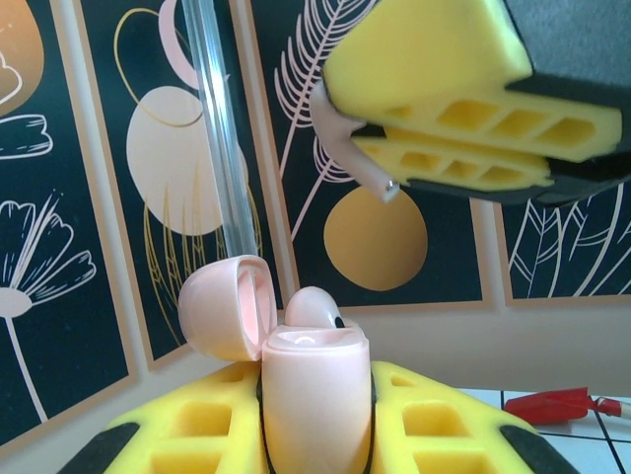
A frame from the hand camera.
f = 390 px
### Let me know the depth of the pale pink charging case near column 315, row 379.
2.6in

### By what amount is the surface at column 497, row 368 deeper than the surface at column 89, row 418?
5.0in

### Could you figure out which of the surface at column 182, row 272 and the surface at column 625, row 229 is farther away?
The surface at column 182, row 272

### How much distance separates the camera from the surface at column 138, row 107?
22.8in

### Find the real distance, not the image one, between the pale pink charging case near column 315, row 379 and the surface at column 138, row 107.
24.2in

